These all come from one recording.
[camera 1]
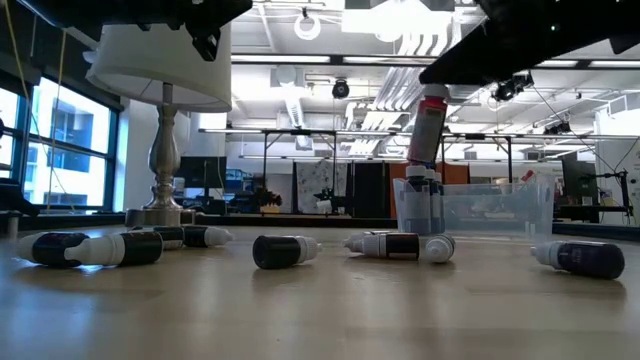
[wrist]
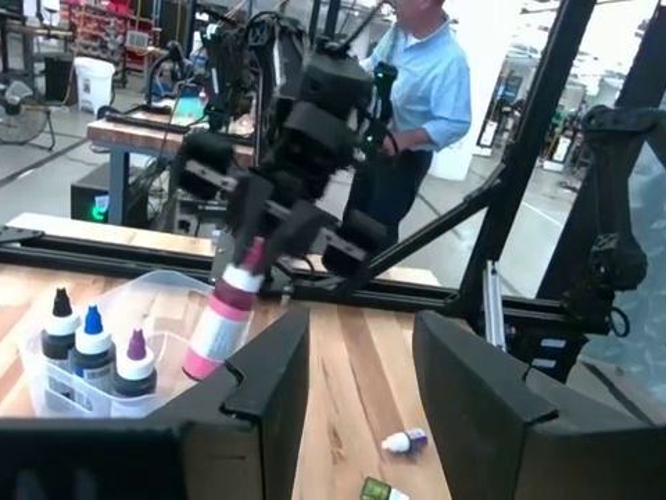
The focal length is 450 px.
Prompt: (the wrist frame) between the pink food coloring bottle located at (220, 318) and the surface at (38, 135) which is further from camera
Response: The surface at (38, 135) is further.

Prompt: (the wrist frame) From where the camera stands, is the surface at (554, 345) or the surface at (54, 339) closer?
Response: Should be the surface at (54, 339).

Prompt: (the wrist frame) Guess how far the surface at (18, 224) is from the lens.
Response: I'd estimate 72.1 cm.

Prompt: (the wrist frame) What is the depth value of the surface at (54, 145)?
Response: Depth: 396.2 cm.

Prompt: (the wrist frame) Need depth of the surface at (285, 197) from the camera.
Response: About 38.0 cm.

